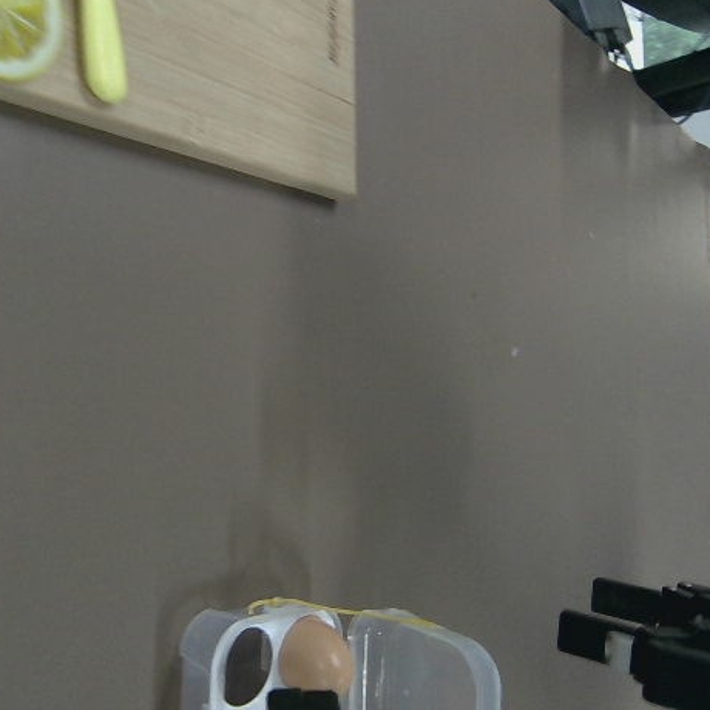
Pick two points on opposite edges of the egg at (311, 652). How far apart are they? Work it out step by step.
Physical size ≈ 4.0 cm
Edge pixels: (281, 649), (352, 658)
Apparent size = √((352 − 281)² + (658 − 649)²) = 72 px
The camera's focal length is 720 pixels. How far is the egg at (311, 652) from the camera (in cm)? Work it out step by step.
Depth = focal length × physical size / apparent size = 720 × 4.0 / 72 = 40.0 cm
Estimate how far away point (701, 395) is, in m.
1.109
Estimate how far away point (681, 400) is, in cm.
103.4
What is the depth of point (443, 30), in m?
0.622
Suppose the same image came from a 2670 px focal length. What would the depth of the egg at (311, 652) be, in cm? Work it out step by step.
Depth = focal length × physical size / apparent size = 2670 × 4.0 / 72 = 148.3 cm
